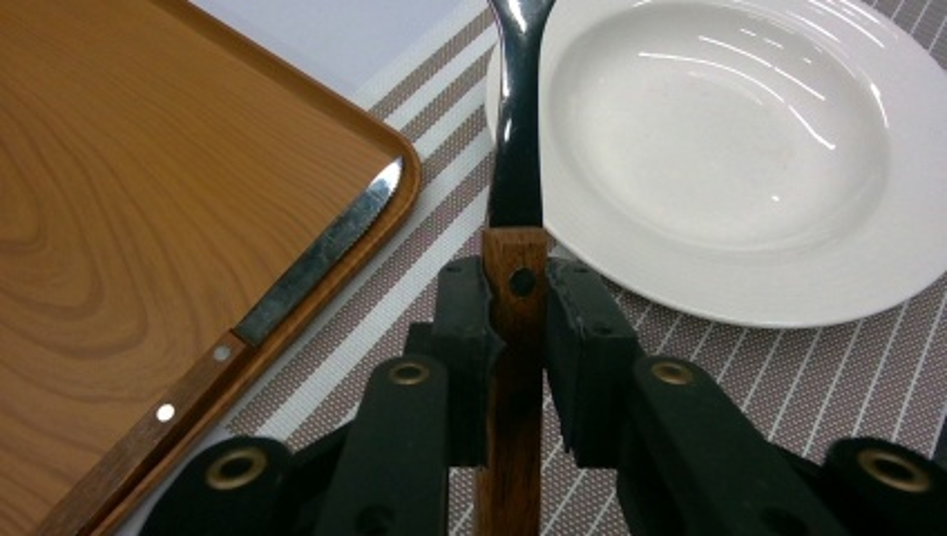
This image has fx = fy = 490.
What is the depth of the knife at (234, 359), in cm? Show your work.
Actual size ≈ 2.0 cm
Opposite edges: (217, 342), (254, 378)
Apparent size = √((254 − 217)² + (378 − 342)²) = 52 px
Distance from the camera = focal length × actual size / apparent size = 490 × 2.0 / 52 = 18.8 cm
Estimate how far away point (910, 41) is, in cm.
22.9
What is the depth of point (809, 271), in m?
0.186
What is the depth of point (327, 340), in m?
0.202
